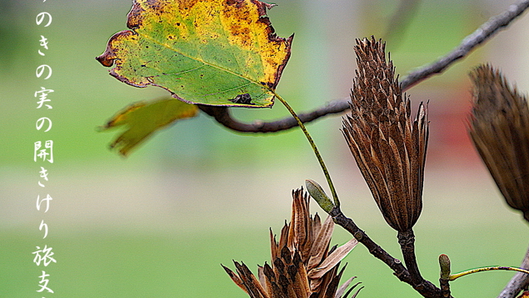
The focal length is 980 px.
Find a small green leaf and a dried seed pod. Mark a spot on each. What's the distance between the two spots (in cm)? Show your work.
Small green leaf: pixel (200, 47), depth: about 31.9 cm
Dried seed pod: pixel (386, 136), depth: about 30.2 cm
Offset in the image plane: about 6.7 cm
Depth offset = 31.9 - 30.2 = 1.7 cm
Distance = sqrt(offset in the image plane^2 + depth offset^2) = sqrt(6.7^2 + 1.7^2) = 6.9 cm
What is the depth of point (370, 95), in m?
0.298
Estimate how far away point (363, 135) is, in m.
0.305
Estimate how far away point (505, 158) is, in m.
0.412
